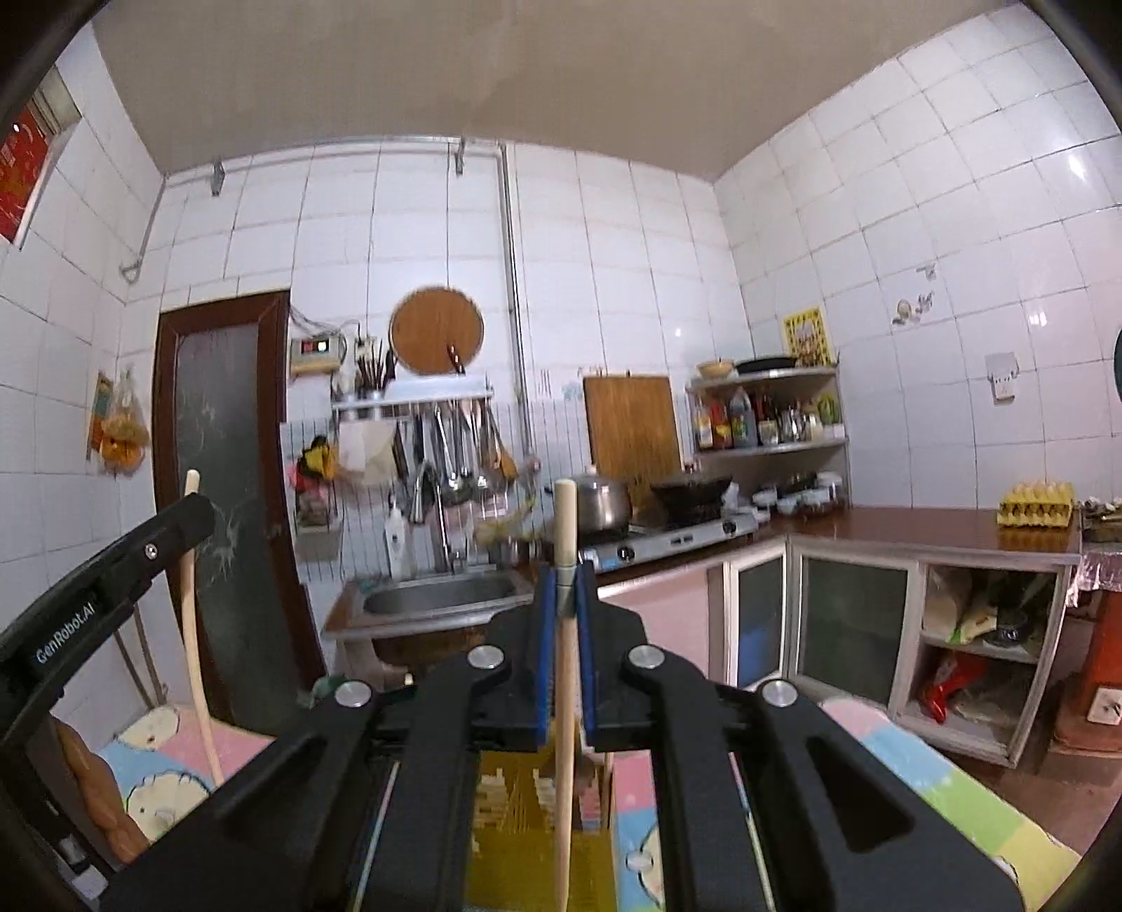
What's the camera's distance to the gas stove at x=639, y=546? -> 127.1 centimetres
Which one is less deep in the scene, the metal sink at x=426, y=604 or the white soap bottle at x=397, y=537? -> the metal sink
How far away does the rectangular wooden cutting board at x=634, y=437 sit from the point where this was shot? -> 183.6 centimetres
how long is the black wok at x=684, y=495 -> 26.8 centimetres
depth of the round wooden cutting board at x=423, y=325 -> 153.7 centimetres
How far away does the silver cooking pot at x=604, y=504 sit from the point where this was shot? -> 134.8 centimetres
